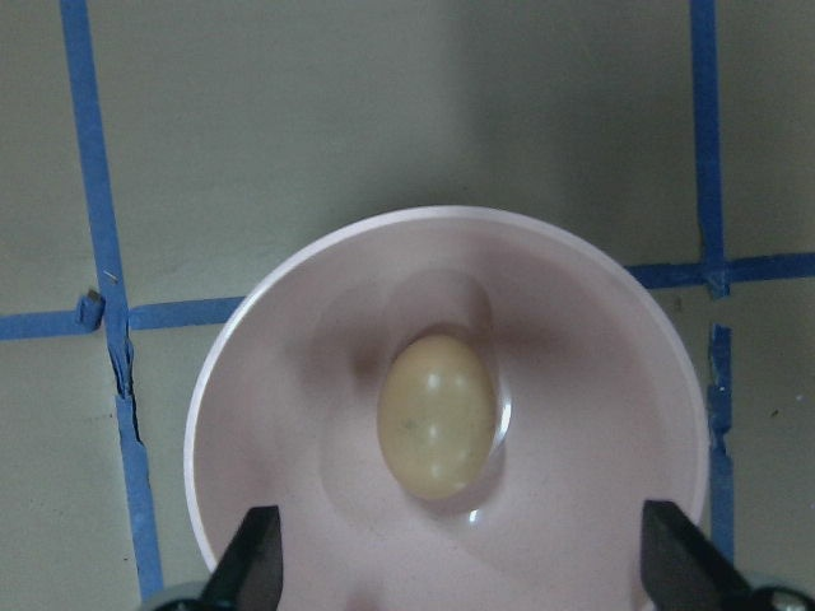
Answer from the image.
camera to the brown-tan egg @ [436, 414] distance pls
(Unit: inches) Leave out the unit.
7.8

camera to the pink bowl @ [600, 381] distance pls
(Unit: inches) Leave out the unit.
8.2

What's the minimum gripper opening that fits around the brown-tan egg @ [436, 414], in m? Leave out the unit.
0.041

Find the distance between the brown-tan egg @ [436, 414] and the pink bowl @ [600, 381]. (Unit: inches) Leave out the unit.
2.4

